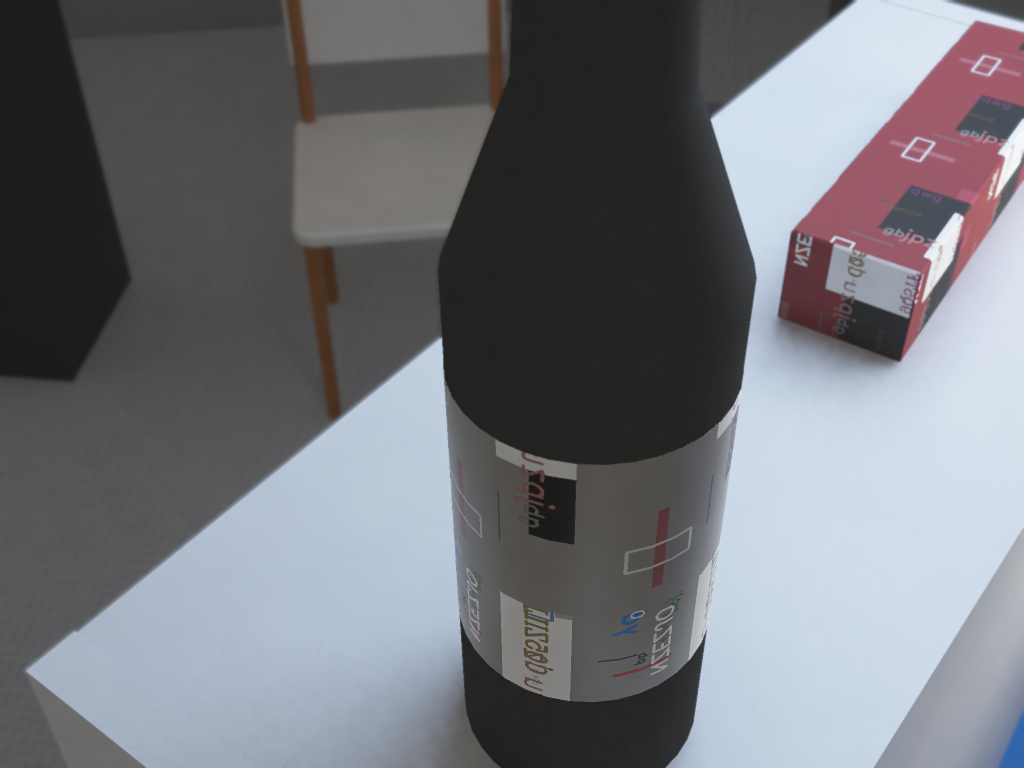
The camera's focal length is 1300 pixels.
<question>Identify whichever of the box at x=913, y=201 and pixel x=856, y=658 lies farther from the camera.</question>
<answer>the box at x=913, y=201</answer>
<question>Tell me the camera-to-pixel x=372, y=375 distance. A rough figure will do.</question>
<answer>around 107 inches</answer>
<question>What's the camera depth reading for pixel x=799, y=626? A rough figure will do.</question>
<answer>around 14 inches</answer>
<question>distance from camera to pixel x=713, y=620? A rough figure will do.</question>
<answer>around 14 inches</answer>
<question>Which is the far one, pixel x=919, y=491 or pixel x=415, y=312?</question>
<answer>pixel x=415, y=312</answer>
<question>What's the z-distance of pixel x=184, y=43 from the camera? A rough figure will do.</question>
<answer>around 151 inches</answer>
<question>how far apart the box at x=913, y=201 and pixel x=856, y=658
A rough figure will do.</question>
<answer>around 7 inches</answer>
